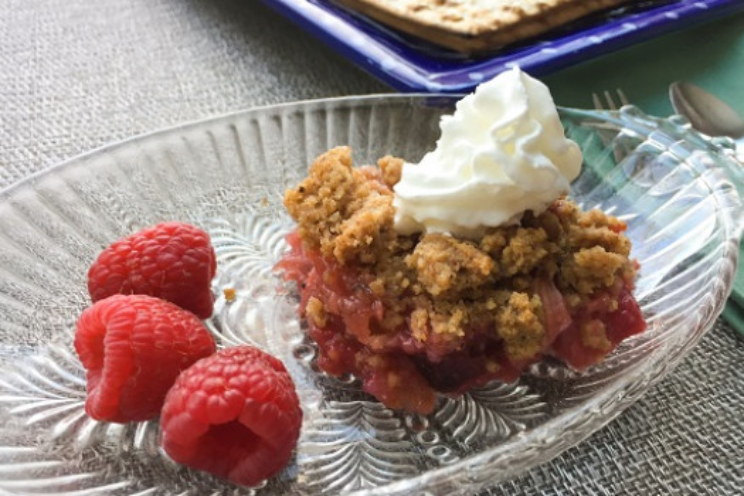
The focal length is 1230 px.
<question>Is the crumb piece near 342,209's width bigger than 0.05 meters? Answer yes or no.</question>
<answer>No</answer>
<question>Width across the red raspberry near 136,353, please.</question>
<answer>0.022 meters</answer>
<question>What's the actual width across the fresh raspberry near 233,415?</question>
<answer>0.021 meters</answer>
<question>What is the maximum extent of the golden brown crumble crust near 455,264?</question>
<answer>0.058 meters</answer>
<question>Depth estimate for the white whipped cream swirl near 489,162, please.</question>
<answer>0.204 meters</answer>
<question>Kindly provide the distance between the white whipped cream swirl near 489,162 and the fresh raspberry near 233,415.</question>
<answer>0.059 meters</answer>
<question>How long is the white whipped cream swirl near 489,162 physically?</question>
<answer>0.033 meters</answer>
